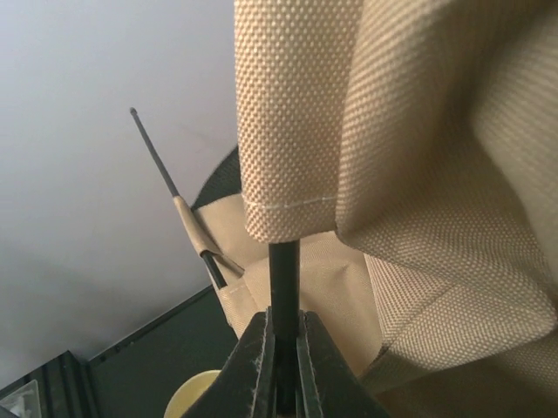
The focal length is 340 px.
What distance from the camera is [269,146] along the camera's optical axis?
0.214 feet

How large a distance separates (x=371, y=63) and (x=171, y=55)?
0.61 m

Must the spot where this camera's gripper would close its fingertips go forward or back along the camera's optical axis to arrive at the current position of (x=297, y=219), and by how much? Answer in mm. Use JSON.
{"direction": "back", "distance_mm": 23}

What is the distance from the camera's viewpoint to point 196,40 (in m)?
0.60

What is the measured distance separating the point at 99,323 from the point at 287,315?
744 mm

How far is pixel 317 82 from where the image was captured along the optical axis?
0.06 metres

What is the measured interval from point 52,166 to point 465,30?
61.8cm

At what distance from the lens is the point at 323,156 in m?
0.07

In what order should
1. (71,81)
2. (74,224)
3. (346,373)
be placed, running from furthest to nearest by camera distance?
(74,224) → (71,81) → (346,373)

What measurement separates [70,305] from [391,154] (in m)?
0.73

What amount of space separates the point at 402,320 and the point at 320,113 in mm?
72

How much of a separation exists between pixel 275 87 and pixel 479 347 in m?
0.09

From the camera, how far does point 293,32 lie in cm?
5.8

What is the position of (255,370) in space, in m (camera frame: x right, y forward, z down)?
(-0.004, 0.061, 0.029)

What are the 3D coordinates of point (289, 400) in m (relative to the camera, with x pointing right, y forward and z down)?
(0.003, 0.081, 0.045)

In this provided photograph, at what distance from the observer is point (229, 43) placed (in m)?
0.64

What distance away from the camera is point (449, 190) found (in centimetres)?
8.4

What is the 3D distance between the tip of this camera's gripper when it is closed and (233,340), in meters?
0.57

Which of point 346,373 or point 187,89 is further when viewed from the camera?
point 187,89

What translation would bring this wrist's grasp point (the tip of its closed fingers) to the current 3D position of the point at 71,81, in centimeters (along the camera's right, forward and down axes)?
(-31.2, 41.5, -22.8)

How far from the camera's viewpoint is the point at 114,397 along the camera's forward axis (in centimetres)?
57.6

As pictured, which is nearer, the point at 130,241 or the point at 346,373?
the point at 346,373

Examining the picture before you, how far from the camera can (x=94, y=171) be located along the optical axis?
1.900 feet

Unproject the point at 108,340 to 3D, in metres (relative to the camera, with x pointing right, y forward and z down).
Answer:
(-0.354, 0.717, 0.276)

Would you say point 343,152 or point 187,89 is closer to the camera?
point 343,152

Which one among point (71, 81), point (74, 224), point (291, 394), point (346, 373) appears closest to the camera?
point (346, 373)

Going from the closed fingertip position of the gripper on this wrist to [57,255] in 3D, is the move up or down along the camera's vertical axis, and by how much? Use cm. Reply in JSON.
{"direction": "down", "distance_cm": 4.7}
